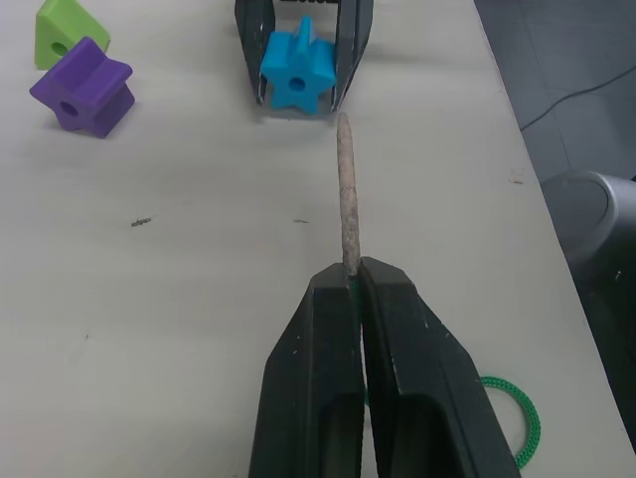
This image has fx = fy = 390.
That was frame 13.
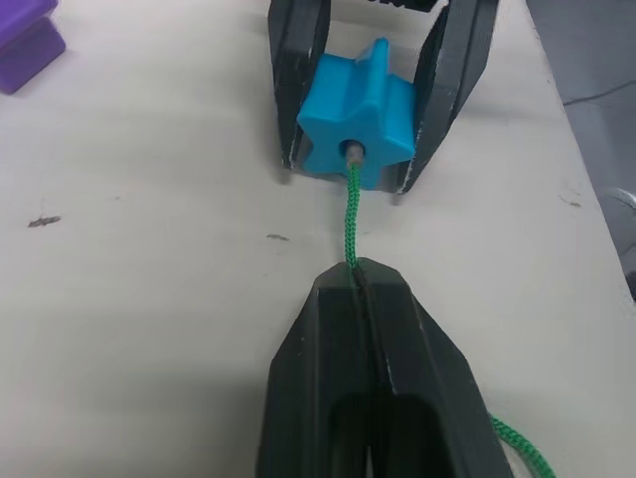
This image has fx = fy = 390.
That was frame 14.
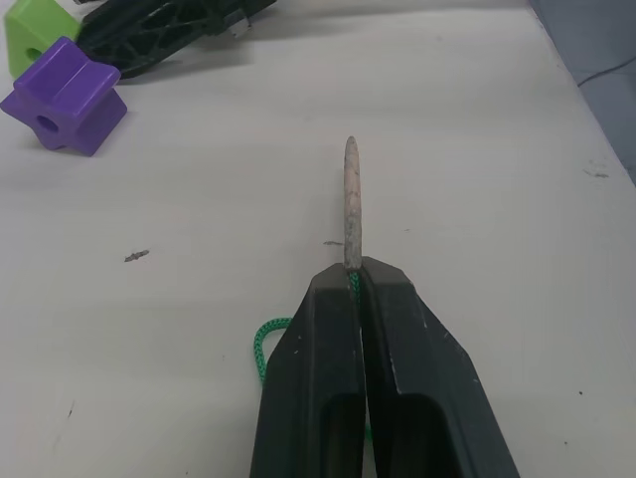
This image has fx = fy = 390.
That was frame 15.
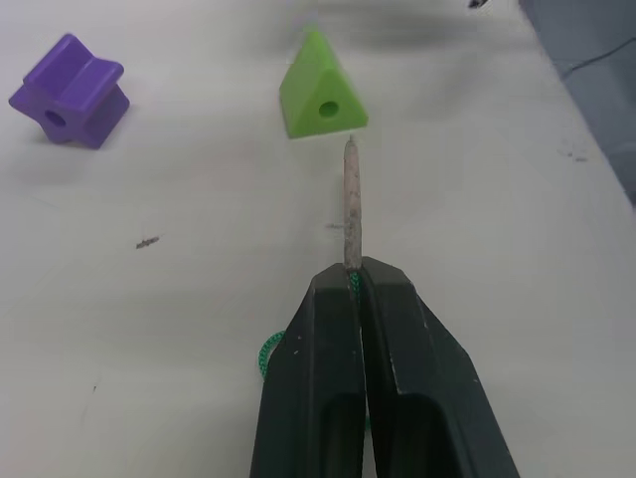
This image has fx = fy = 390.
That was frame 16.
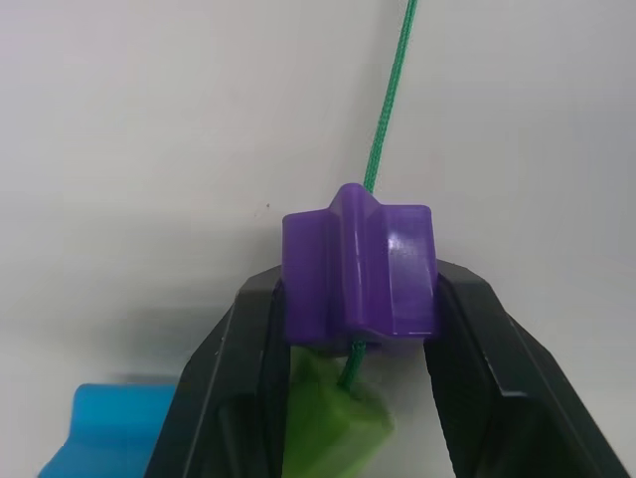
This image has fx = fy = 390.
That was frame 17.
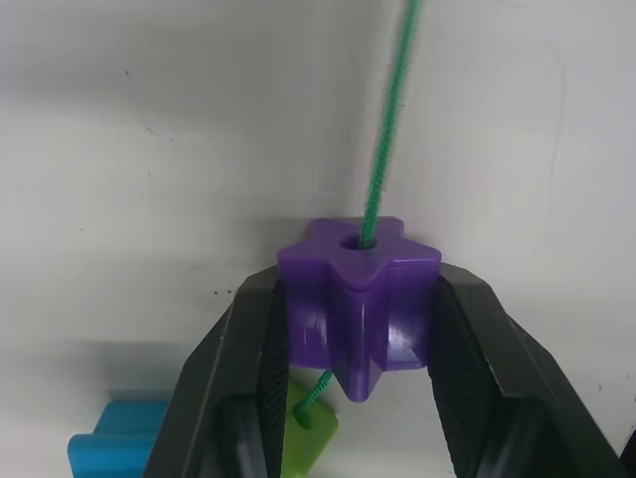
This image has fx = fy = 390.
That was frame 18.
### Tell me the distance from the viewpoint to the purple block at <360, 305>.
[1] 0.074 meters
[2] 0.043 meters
1

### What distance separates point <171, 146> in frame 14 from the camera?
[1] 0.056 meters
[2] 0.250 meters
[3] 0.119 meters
3

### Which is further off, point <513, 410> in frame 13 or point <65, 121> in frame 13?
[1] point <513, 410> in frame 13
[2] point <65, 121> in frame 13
2

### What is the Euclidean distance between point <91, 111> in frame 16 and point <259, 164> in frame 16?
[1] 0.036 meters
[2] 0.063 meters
2

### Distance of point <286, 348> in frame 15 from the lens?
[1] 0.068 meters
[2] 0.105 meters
1

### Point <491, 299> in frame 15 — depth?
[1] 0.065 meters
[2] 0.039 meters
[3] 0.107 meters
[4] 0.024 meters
3

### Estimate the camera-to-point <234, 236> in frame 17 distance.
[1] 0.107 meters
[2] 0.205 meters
1

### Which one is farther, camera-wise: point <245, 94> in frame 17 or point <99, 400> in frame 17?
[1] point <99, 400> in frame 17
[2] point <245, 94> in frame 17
2

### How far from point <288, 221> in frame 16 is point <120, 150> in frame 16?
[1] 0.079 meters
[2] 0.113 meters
1

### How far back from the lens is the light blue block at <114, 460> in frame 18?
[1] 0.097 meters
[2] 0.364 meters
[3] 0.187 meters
1

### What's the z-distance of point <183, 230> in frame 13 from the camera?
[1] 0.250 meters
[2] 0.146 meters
2

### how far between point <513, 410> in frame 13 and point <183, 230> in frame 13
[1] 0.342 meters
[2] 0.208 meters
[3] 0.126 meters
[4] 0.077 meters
3

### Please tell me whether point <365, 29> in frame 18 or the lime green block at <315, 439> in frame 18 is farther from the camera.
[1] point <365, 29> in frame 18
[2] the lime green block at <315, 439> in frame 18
2

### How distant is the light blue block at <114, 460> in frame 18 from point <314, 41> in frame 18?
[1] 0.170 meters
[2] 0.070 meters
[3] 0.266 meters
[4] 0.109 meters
4

